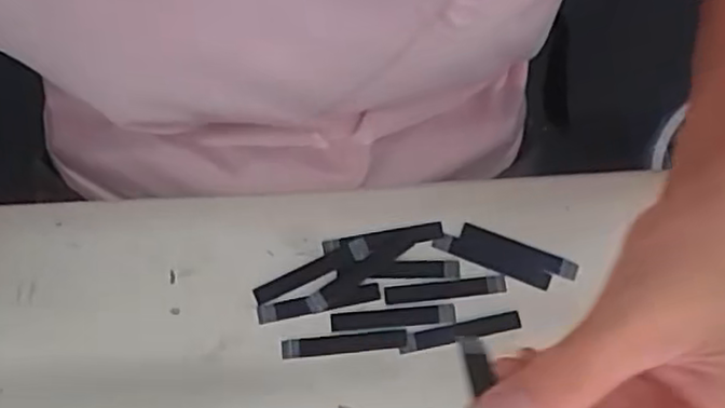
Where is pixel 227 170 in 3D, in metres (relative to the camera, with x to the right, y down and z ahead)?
(-0.083, -0.021, 0.452)

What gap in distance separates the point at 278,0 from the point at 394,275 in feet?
0.476

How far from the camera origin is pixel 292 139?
1.402 ft

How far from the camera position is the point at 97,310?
14.47 inches

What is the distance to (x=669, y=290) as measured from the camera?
0.216 m

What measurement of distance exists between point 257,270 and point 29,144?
31.3 centimetres

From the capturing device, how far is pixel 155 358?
0.360 metres

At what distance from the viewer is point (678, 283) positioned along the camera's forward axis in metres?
0.216

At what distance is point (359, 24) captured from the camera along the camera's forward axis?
1.025 ft

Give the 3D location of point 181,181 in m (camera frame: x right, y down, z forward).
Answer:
(-0.114, -0.014, 0.464)

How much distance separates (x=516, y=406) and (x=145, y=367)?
212mm

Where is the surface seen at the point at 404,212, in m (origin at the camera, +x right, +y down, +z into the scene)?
(0.021, 0.004, 0.379)

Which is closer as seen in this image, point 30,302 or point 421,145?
point 30,302

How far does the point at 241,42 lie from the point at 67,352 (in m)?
0.175

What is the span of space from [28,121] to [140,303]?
296mm

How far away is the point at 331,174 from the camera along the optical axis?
441 millimetres

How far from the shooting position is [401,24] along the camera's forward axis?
0.312m

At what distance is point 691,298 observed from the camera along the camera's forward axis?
0.215 metres

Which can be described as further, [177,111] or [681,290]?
[177,111]

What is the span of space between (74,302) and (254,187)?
13.1cm

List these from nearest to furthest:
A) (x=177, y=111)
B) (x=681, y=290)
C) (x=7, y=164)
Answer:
(x=681, y=290) → (x=177, y=111) → (x=7, y=164)

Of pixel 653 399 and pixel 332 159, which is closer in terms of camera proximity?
pixel 653 399

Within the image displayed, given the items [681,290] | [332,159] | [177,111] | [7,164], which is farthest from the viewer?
[7,164]
